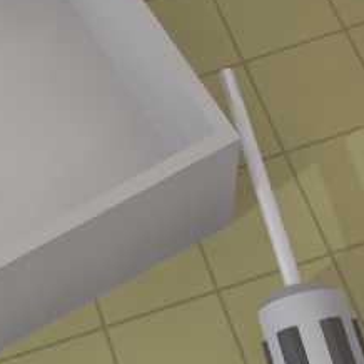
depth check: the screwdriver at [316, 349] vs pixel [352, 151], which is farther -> Pixel [352, 151]
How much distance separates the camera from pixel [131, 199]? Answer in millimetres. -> Approx. 180 mm
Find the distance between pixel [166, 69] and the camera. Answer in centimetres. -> Approx. 19.6 cm
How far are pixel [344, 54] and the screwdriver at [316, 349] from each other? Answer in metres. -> Approx. 0.092 m
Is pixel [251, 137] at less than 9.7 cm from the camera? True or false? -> False
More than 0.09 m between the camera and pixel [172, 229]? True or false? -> True
